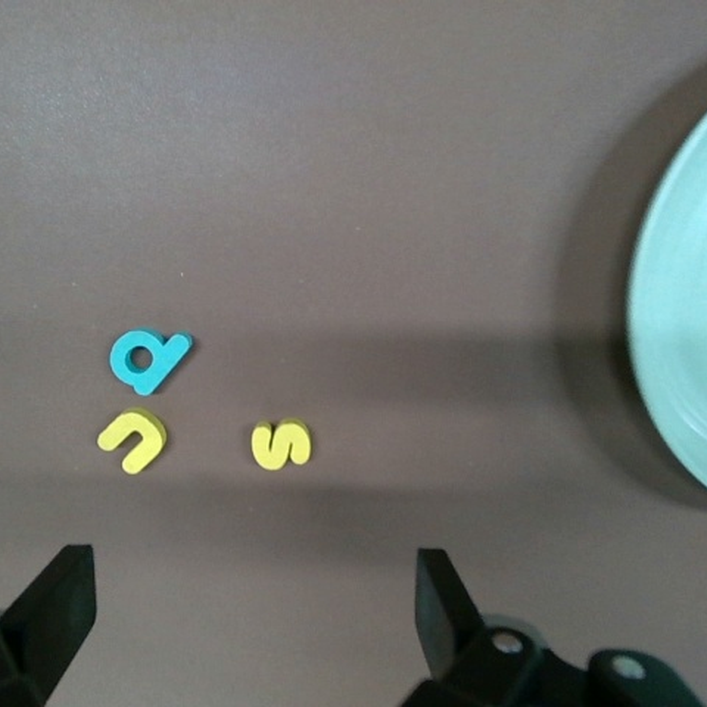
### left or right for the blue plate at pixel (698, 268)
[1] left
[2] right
2

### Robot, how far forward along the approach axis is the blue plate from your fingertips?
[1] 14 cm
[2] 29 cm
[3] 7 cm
3

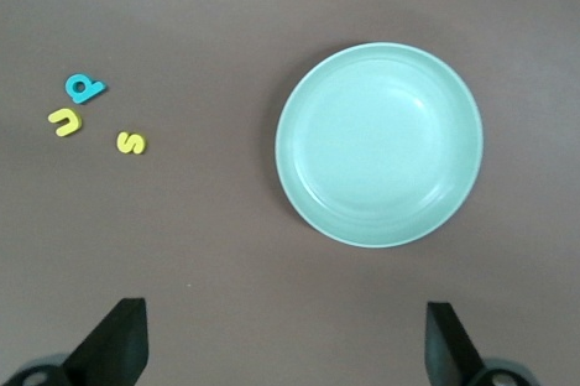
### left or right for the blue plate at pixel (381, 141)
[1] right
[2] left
1

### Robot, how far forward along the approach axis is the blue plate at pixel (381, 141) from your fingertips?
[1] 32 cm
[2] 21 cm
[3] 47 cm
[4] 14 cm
1

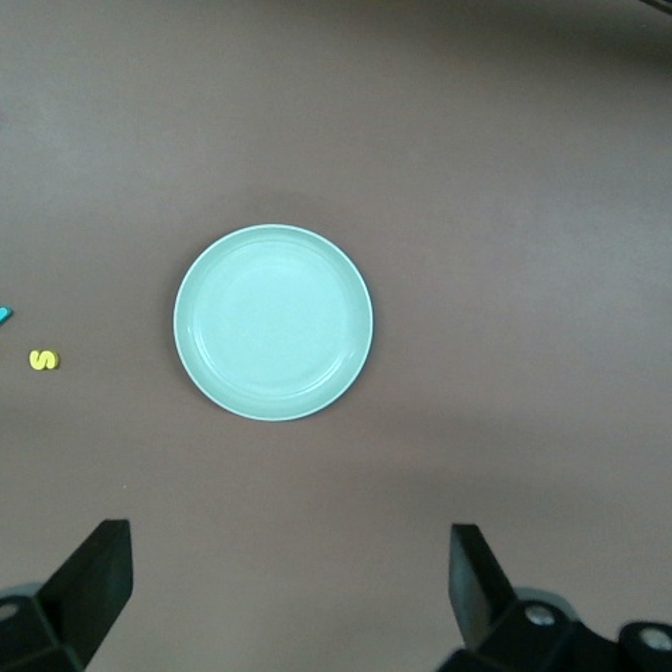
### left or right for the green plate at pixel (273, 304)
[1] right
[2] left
2

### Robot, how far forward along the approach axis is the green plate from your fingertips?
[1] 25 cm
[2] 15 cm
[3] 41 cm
3

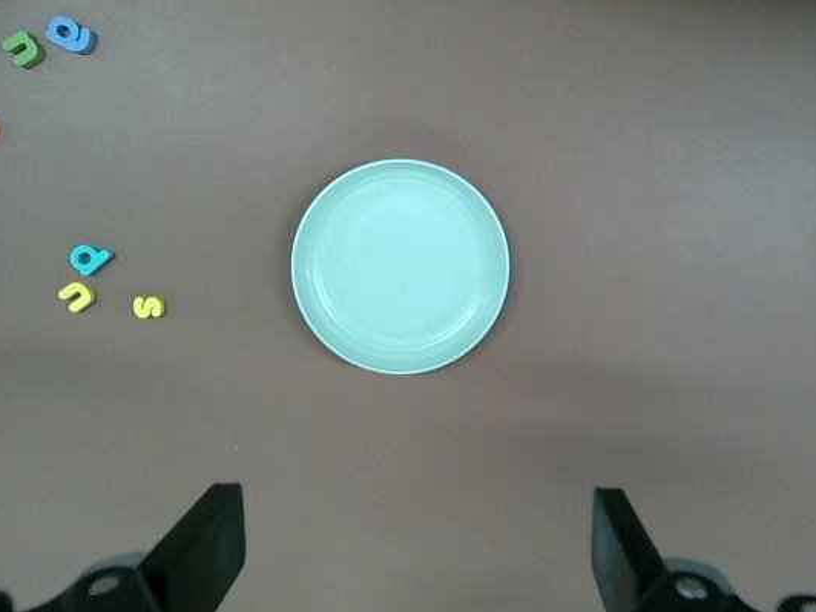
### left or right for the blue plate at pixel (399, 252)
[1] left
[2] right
1

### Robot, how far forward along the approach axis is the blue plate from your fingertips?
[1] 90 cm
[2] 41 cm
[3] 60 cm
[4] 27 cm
2

